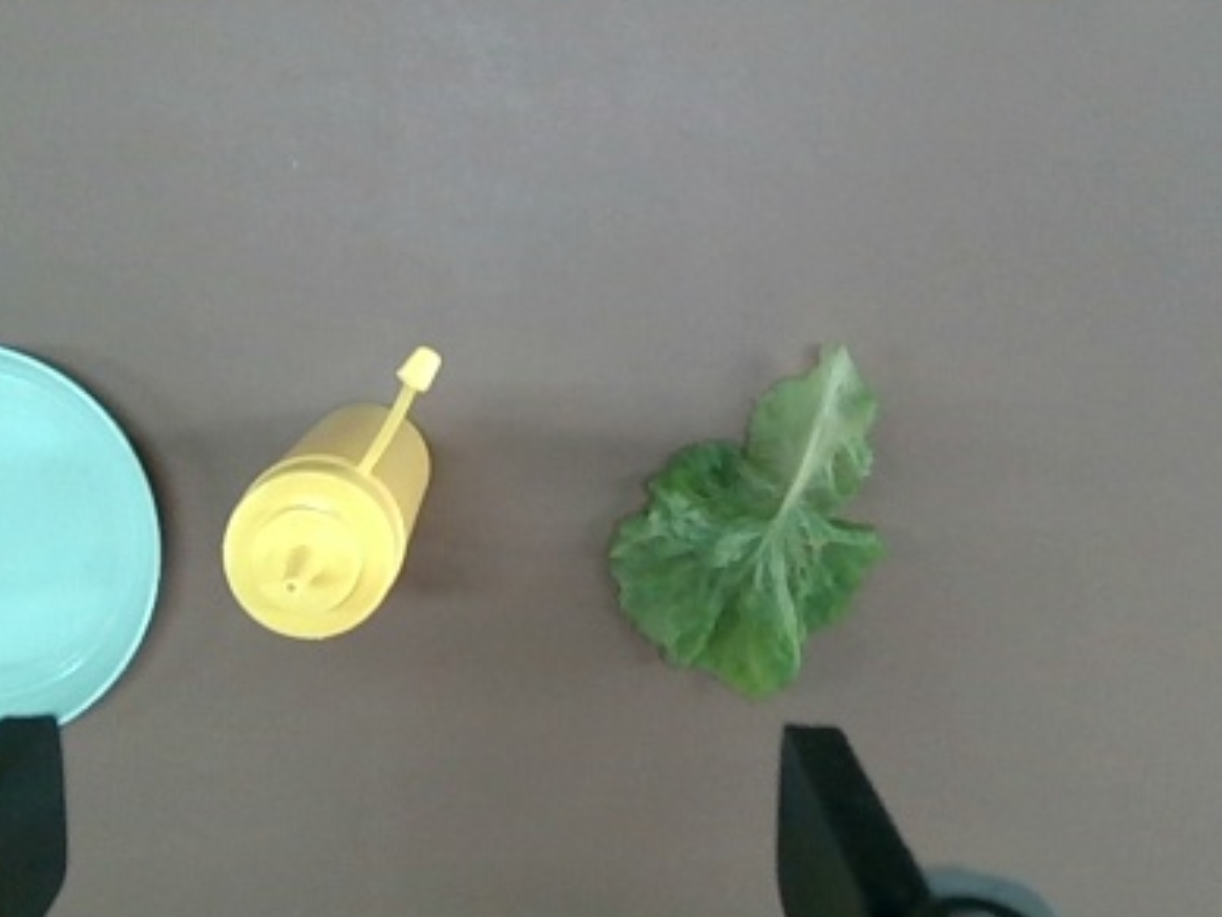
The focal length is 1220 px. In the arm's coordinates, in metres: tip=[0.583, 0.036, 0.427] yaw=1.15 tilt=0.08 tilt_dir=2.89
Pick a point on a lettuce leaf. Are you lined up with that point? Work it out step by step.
Lettuce leaf: at (741, 559)
Where the gripper would land: (496, 399)
Error right in the image ≈ 0.115 m
Error up in the image ≈ -0.077 m
Image right, in the arm's axes = (cos(yaw), sin(yaw)) = (cos(1.15), sin(1.15)) = (0.408, 0.913)
Image up, in the arm's axes = (-sin(yaw), cos(yaw)) = (-0.913, 0.408)
Move = error right * image right + error up * image up = 0.115 * (0.408, 0.913) + (-0.077) * (-0.913, 0.408) = (0.117, 0.074) m
Goal = tip + move = (0.583, 0.036) + (0.117, 0.074) = (0.700, 0.110) m
Distance to move = sqrt(0.117^2 + 0.074^2) = 0.138 m
Lined up (within 0.02 m)? 0.138 >= 0.02, so no
